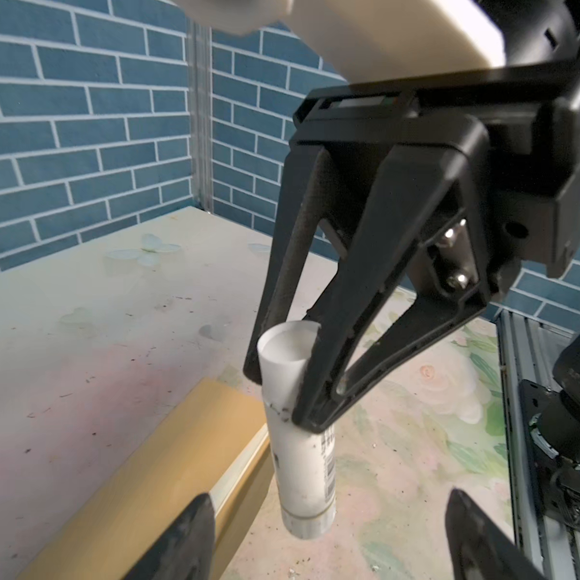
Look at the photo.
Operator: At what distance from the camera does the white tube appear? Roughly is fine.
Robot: ~4 inches
